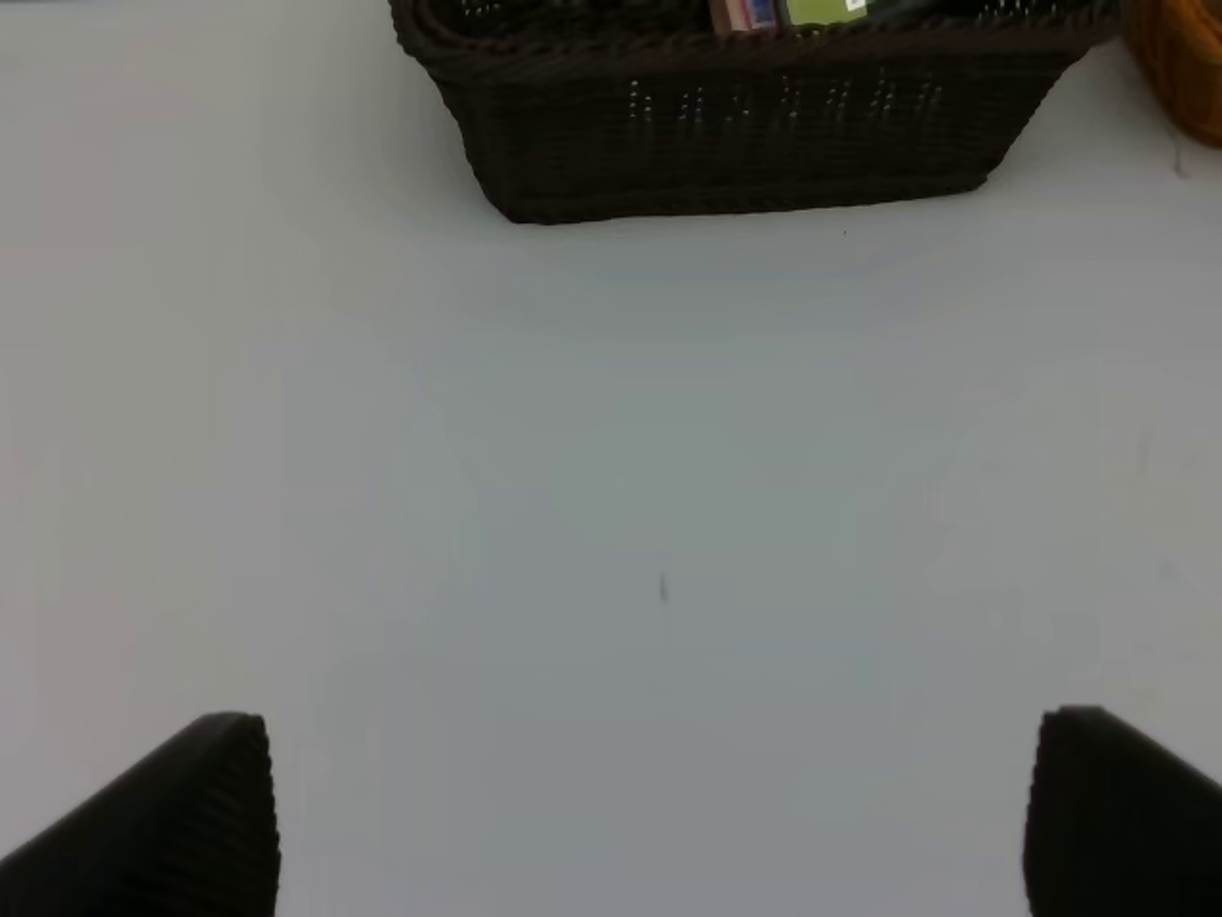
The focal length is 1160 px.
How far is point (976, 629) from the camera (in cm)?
40.4
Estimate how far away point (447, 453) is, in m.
0.45
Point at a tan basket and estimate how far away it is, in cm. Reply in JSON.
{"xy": [1188, 79], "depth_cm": 54.1}
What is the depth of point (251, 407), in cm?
46.5
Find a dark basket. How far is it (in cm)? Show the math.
Location: (764, 132)
Opposite edges: (449, 112), (1033, 112)
Span in the image = 1033 - 449 = 584 px
Real span ~ 24.3 cm
Depth = focal length * real span / span in the image = 1160 * 24.3 / 584 = 48.3 cm
